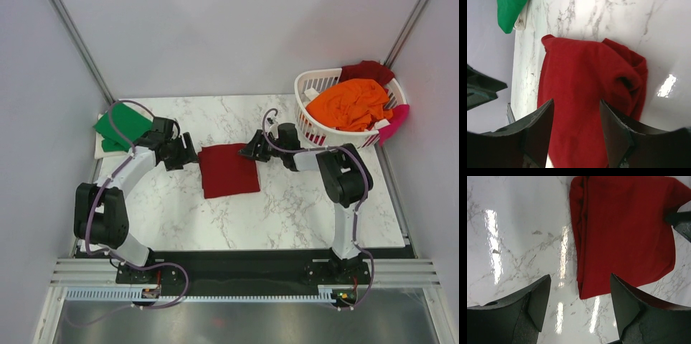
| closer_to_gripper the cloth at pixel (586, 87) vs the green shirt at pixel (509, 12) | cloth |
